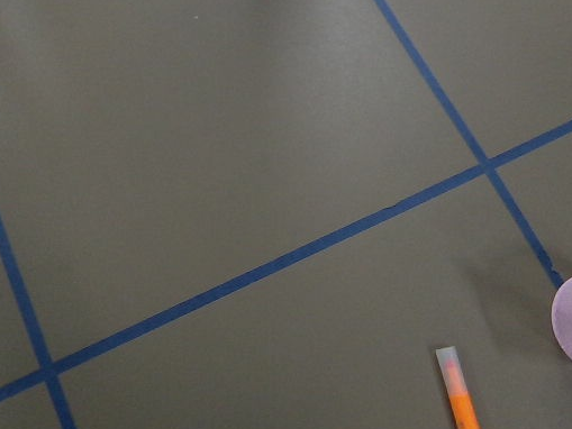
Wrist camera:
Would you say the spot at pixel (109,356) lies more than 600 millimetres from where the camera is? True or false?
false

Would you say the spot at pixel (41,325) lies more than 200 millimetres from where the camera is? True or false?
true

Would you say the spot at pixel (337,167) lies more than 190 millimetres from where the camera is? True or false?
true

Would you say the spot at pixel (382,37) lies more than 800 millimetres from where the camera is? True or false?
false

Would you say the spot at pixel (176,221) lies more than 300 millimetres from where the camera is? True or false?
true

